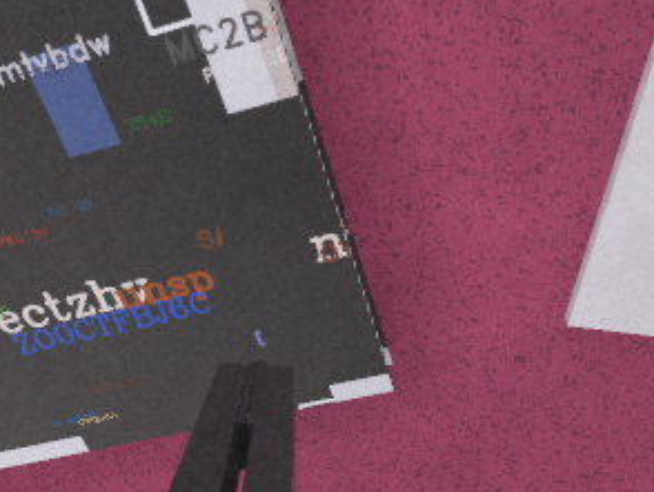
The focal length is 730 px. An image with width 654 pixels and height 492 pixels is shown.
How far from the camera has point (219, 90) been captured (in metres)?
0.153

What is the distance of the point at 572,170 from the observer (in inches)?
6.69

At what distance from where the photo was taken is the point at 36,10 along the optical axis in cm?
14.7

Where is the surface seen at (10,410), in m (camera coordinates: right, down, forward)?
(-0.086, 0.045, 0.199)

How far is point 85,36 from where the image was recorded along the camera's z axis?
0.149 metres

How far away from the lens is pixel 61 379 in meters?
0.193

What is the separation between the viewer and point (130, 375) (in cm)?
19.1

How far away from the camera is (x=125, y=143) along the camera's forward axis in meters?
0.160

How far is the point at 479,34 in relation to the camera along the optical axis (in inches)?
6.16

